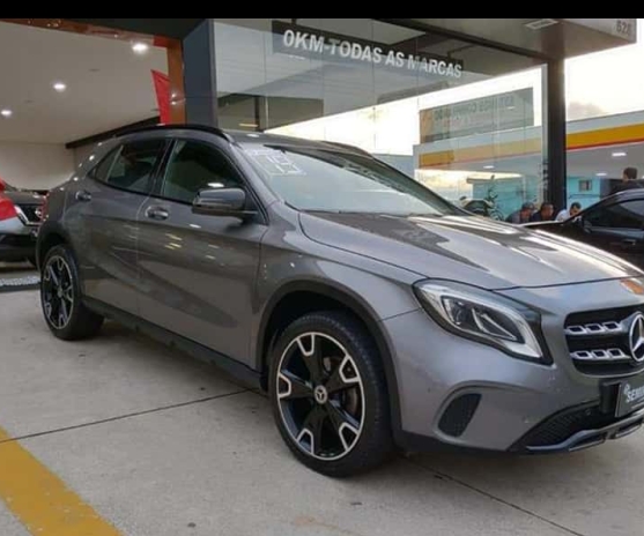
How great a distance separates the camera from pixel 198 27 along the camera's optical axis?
27.3ft

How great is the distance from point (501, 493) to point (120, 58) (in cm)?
1122

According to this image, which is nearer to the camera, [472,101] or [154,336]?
[154,336]

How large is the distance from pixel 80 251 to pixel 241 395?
1.74 m

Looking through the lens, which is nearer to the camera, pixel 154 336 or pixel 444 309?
pixel 444 309

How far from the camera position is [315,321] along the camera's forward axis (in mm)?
2933

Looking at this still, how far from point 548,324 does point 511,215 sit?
439 inches

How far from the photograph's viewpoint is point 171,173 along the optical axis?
4133 mm

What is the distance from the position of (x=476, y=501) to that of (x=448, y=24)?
9.62 meters

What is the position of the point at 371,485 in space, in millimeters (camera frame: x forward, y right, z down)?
(2899, 223, 980)

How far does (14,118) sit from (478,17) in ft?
46.5

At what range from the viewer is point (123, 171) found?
15.2ft

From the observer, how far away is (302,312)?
3218 millimetres

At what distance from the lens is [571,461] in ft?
10.7

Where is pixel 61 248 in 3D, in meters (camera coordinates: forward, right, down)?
(5.01, -2.05, -0.15)

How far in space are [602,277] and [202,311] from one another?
204cm

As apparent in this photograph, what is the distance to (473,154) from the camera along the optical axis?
41.9ft

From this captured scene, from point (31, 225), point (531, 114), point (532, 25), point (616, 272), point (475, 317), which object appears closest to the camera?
point (475, 317)

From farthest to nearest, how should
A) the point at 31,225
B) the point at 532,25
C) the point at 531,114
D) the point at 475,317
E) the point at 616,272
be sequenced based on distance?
the point at 531,114
the point at 532,25
the point at 31,225
the point at 616,272
the point at 475,317

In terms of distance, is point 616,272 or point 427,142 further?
point 427,142

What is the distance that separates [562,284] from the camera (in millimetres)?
2730

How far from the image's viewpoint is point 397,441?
2.67 m

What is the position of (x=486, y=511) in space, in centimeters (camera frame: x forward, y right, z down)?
(273, 69, 102)
